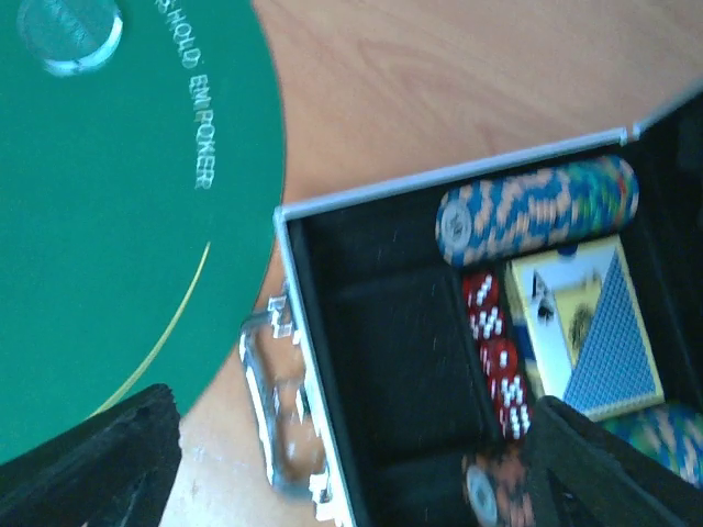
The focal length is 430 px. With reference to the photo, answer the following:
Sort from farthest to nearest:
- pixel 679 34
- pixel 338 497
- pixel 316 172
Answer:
pixel 679 34, pixel 316 172, pixel 338 497

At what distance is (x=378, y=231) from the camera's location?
247 mm

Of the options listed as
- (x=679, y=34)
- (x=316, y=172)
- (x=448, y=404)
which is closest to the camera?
(x=448, y=404)

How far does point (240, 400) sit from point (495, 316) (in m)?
0.153

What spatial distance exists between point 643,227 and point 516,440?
134 millimetres

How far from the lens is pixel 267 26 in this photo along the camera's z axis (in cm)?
27.8

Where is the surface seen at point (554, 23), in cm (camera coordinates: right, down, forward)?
(13.6, -16.0, 28.5)

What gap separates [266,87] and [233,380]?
0.181m

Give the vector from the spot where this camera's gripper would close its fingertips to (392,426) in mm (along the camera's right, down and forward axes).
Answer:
(22, 60, 144)

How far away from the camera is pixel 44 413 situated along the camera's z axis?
241mm

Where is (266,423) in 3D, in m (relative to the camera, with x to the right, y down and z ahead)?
(-0.048, 0.092, 0.243)

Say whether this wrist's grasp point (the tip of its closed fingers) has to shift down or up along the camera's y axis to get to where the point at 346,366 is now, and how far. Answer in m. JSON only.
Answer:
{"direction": "down", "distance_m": 0.025}

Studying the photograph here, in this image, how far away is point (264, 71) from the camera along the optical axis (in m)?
0.272

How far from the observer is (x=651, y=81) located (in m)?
0.282

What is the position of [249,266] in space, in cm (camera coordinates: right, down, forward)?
(-6.0, 0.3, 25.6)

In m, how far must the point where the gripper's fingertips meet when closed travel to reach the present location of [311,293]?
0.132

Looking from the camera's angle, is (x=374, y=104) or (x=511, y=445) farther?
(x=374, y=104)

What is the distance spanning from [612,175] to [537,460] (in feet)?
0.630

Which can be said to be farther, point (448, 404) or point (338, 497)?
point (448, 404)

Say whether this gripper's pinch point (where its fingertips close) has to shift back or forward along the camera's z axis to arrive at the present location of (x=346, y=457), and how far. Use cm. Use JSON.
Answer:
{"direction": "forward", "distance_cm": 12.0}

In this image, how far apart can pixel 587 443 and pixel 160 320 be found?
235 millimetres

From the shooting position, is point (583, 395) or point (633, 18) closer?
point (583, 395)

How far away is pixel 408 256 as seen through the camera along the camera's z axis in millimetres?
255

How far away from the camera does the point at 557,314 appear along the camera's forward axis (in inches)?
9.02

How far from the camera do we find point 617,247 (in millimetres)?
236

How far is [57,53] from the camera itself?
10.48 inches

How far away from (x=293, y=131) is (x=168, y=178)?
0.269 feet
